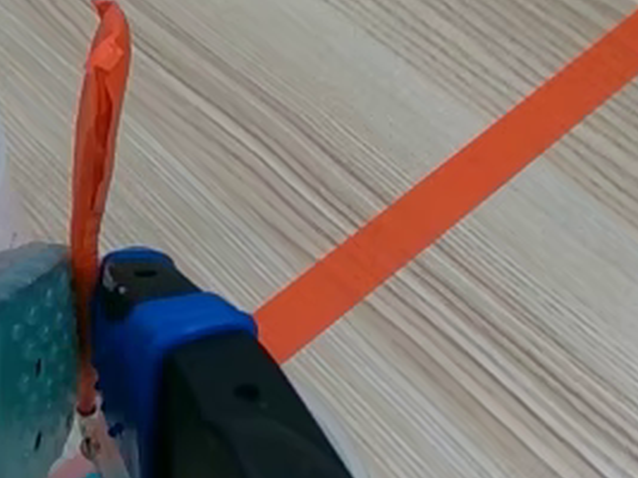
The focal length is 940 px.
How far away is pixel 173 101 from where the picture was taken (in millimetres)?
361

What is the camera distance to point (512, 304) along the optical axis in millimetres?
313

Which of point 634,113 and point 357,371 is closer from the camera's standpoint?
point 357,371

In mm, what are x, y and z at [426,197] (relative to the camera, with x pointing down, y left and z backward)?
(-14, -36, -335)

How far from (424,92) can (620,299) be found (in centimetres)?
10.4

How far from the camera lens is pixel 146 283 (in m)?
0.115

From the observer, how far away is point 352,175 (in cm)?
34.0

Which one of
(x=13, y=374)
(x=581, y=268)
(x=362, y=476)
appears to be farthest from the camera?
(x=581, y=268)

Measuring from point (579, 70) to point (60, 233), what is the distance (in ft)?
0.653

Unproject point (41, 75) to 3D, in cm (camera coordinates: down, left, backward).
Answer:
(-6.7, 11.2, -36.9)

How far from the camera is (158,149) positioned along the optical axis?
34.9cm

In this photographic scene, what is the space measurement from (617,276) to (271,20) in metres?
0.165

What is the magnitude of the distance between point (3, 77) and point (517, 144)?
0.201 meters

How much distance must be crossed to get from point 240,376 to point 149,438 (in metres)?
0.017

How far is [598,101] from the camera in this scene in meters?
0.354

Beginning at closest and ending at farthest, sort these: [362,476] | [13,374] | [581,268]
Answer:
1. [13,374]
2. [362,476]
3. [581,268]

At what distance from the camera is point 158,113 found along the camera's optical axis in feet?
1.172

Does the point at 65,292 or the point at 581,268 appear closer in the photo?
the point at 65,292

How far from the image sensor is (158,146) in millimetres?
349

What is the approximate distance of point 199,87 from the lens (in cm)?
36.4

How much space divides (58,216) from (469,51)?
0.167 meters

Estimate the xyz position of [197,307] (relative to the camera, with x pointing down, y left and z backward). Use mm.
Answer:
(8, 14, -107)

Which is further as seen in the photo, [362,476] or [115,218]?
[115,218]
